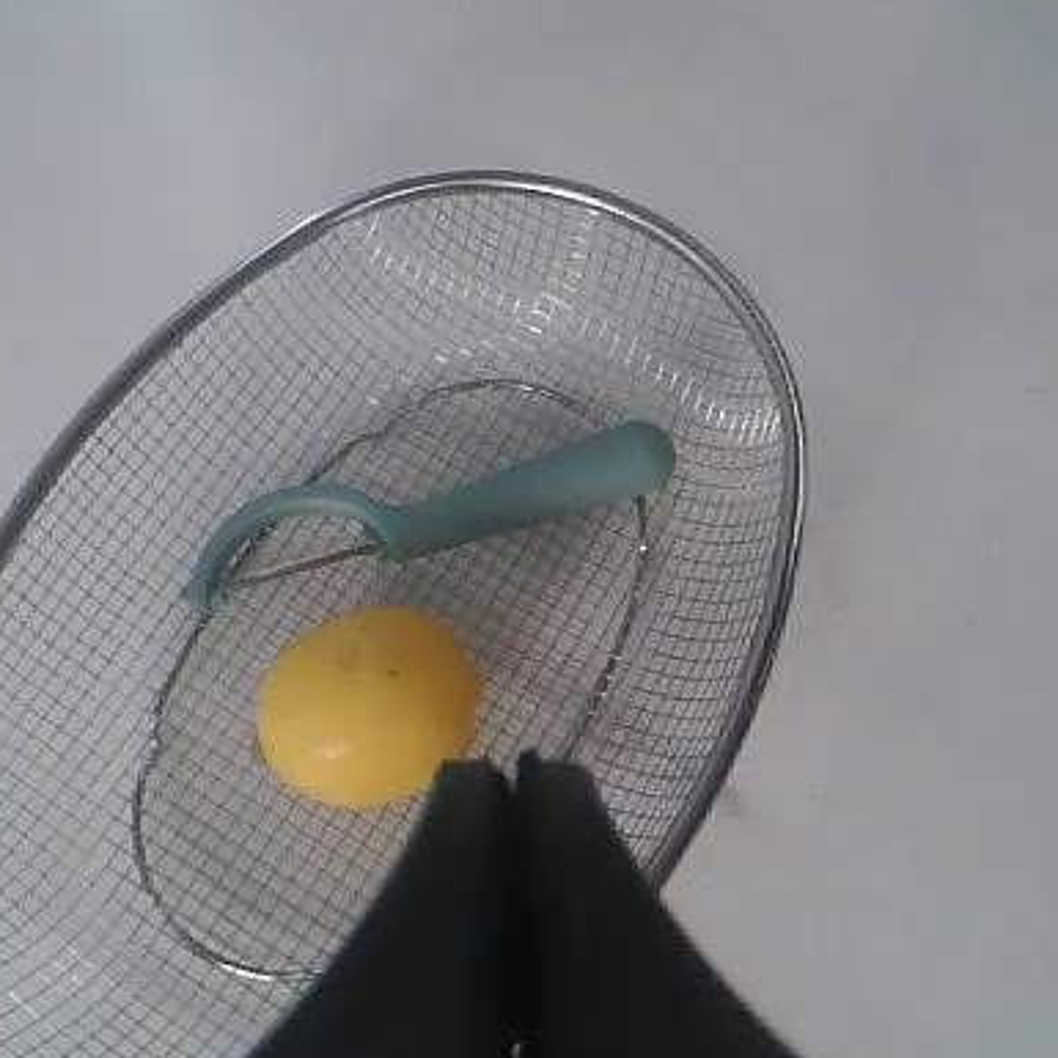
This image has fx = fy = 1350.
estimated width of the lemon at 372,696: 6.1cm
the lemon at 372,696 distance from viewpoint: 36.9cm
